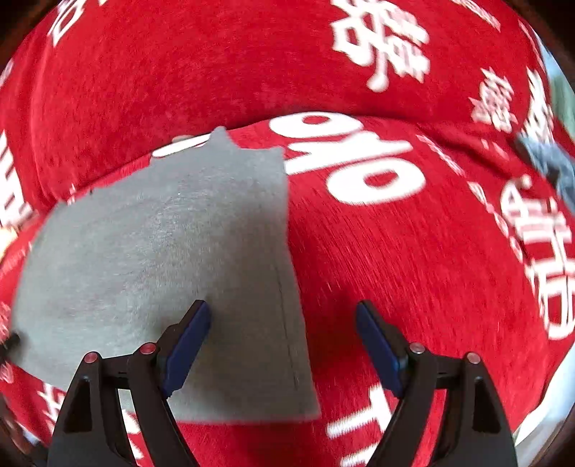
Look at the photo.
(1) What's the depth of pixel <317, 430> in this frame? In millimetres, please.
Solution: 94 millimeters
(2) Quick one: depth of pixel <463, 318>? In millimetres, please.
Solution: 115 millimeters
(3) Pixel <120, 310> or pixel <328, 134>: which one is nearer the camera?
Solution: pixel <120, 310>
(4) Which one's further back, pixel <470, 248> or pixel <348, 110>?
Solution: pixel <348, 110>
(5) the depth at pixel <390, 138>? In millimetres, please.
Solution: 251 millimeters
